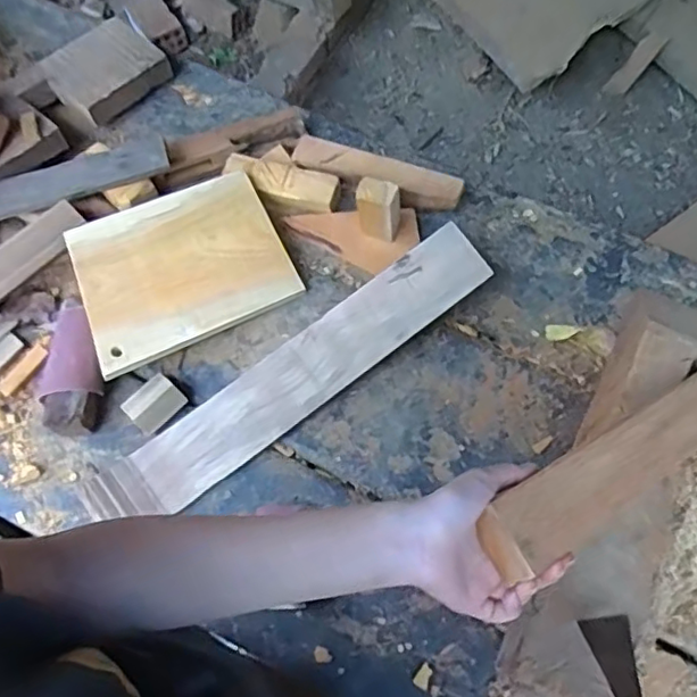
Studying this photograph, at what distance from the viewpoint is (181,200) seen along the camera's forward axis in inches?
32.55

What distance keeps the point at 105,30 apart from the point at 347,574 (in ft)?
2.91

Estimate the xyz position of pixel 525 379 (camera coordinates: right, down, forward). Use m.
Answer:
(0.210, 0.036, 0.780)

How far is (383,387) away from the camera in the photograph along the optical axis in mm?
780

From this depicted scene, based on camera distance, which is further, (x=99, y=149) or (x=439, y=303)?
(x=99, y=149)

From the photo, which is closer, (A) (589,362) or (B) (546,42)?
(A) (589,362)

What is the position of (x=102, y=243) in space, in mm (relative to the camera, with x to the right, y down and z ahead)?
(-286, -122, 788)

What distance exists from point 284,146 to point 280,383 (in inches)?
13.59

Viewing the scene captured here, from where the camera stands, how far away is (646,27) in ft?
5.83

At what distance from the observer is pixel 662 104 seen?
5.870 feet

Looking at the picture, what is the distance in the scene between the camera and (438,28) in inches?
74.23

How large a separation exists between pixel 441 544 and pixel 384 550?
35mm

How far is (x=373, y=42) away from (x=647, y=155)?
81.6 cm

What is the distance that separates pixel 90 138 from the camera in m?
0.95

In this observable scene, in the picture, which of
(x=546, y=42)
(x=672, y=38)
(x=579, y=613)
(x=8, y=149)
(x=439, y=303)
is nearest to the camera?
(x=579, y=613)

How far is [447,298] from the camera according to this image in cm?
77.5

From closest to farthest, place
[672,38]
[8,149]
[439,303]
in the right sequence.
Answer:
[439,303] < [8,149] < [672,38]

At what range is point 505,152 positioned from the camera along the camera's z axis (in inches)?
68.45

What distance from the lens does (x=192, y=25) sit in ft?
6.29

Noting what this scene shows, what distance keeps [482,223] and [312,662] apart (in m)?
0.56

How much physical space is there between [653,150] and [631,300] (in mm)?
1146

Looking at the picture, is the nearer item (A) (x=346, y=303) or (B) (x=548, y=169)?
(A) (x=346, y=303)

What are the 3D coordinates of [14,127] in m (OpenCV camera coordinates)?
(-0.428, -0.283, 0.870)
